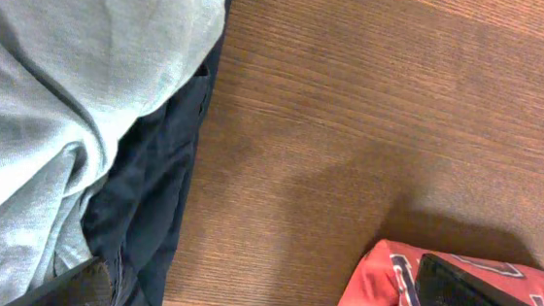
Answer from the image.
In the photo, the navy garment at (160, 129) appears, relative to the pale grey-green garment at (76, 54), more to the right.
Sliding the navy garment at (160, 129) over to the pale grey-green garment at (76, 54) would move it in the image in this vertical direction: up.
